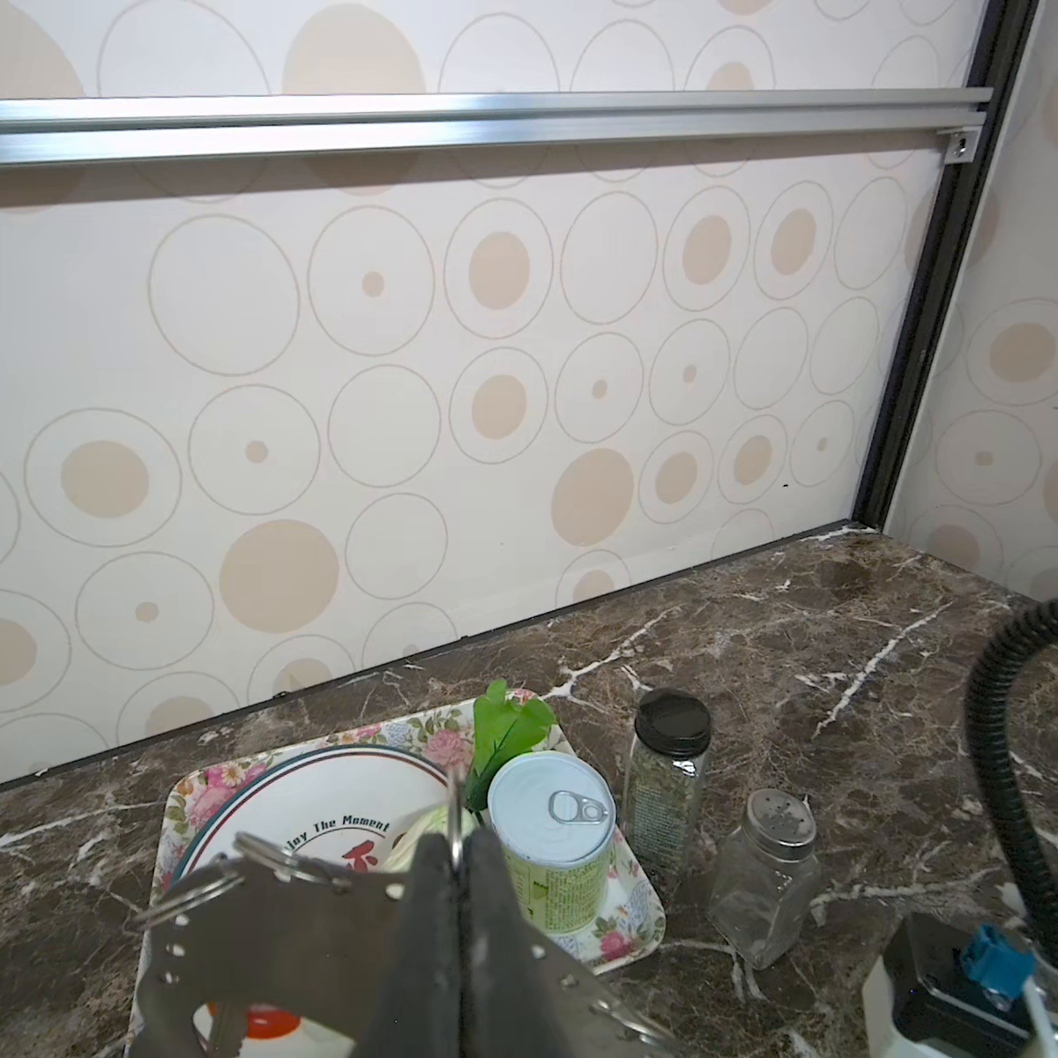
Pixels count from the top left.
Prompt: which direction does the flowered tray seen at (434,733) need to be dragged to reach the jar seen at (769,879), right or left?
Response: right

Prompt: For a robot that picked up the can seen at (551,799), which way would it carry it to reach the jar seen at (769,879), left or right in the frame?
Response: right

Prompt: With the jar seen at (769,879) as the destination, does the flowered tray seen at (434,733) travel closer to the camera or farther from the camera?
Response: closer

